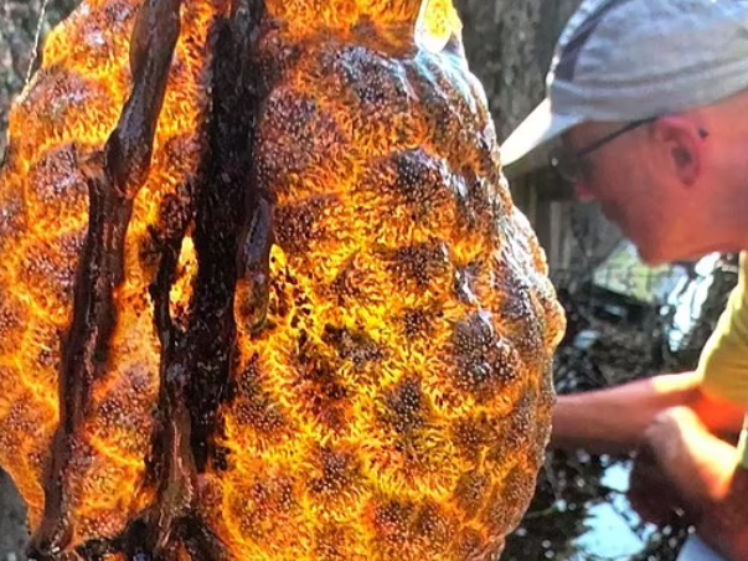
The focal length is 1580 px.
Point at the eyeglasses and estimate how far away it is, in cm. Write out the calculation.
Position in the image: (577, 158)
Edge pixels: (558, 173), (655, 117)
Size in pixels = √((655 - 558)² + (173 - 117)²) = 112 px
True size ≈ 10.5 cm
Distance = focal length × true size / size in pixels = 1580 × 10.5 / 112 = 148.1 cm
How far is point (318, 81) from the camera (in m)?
0.696
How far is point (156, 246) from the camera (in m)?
0.695
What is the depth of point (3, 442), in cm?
72.0
